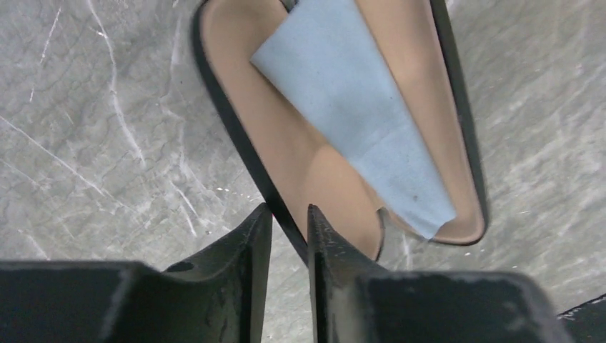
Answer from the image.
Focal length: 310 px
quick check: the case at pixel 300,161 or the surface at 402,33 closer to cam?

The surface at 402,33

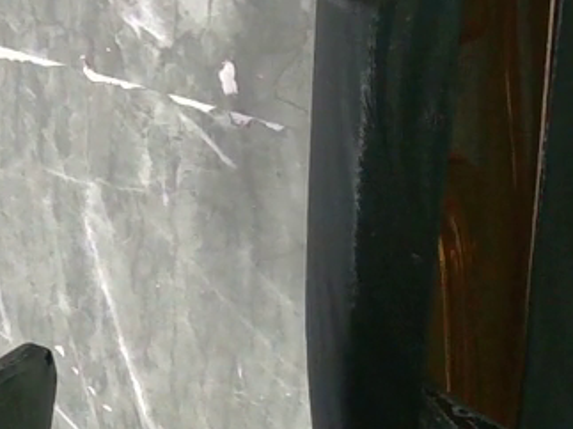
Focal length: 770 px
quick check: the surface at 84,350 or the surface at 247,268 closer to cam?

The surface at 247,268

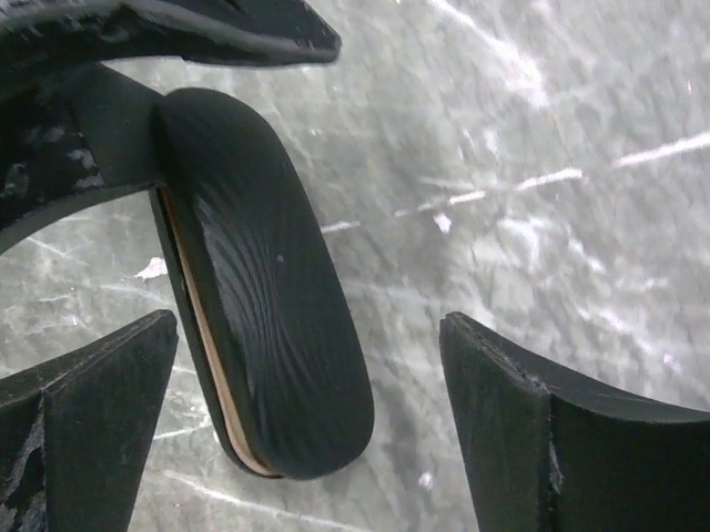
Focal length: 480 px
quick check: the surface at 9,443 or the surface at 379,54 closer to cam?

The surface at 9,443

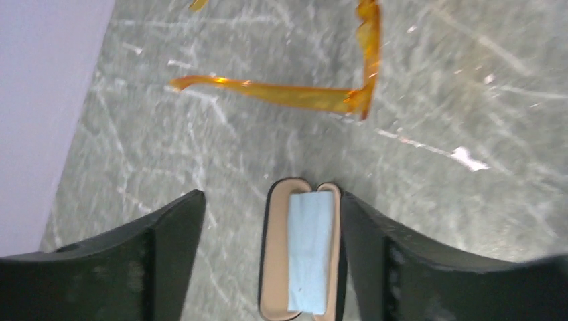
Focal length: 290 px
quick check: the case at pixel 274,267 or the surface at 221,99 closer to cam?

The case at pixel 274,267

